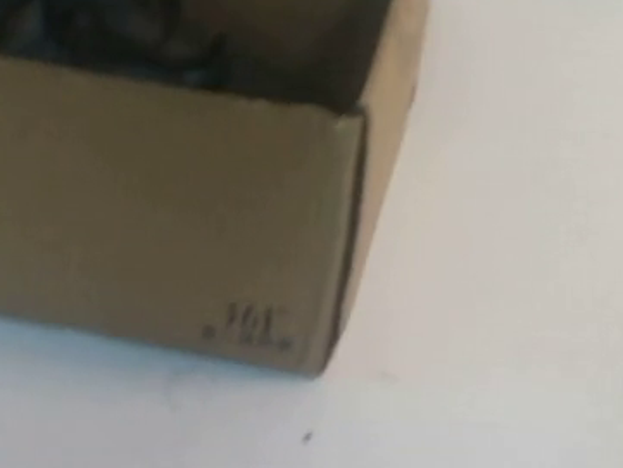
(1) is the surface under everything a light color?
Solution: yes, it's whitish.
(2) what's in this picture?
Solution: a blurry close-up of the corner of an open brown cardboard box on a white surface, with something dark inside it.
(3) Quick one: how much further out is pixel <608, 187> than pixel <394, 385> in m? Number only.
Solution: 0.127
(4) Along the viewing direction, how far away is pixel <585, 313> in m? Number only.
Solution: 0.474
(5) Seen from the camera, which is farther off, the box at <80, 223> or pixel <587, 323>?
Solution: pixel <587, 323>
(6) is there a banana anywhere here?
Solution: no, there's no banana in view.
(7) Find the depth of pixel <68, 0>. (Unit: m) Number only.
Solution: 0.497
